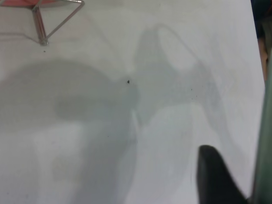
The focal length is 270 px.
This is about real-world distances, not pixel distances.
(1) How far are the spot at pixel (174, 128) and the spot at pixel (8, 144) from each other? Use a full sentence.
Solution: The segment joining the spot at pixel (174, 128) and the spot at pixel (8, 144) has a length of 0.251 meters.
(2) How far is the spot at pixel (10, 73) from me, looking through this camera? Use a full sentence.
Solution: The depth at the spot at pixel (10, 73) is 0.268 meters.
(3) Which sits in front relative to the camera, the spot at pixel (52, 166) or the spot at pixel (147, 133)? Use a full sentence.
Solution: Weighing the spot at pixel (52, 166) against the spot at pixel (147, 133) for camera distance, the nearer is the spot at pixel (52, 166).
(4) Checking: how far is the spot at pixel (43, 44) from the spot at pixel (10, 73)? Use a full sentence.
Solution: distance from the spot at pixel (43, 44) to the spot at pixel (10, 73) is roughly 0.050 meters
(5) Please report the distance between the lens and the spot at pixel (194, 63). Use a full sentence.
Solution: In camera coordinates, the spot at pixel (194, 63) has a depth of 0.495 meters.
